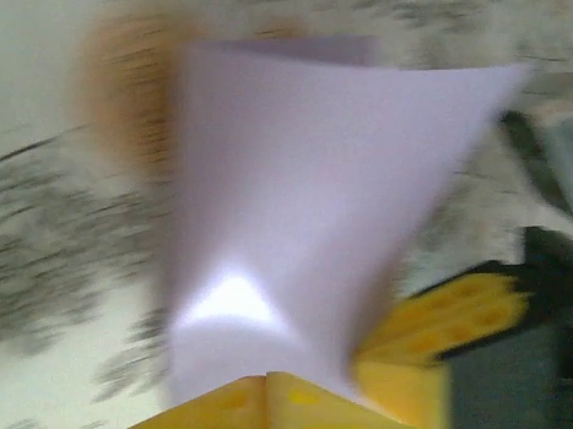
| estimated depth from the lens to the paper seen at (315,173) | 15.8 centimeters. |
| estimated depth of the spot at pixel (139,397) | 12.4 centimeters. |
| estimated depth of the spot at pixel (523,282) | 17.1 centimeters. |
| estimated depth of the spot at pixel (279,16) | 14.0 centimeters. |
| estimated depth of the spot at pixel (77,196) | 10.7 centimeters. |
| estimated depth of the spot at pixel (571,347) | 15.6 centimeters. |
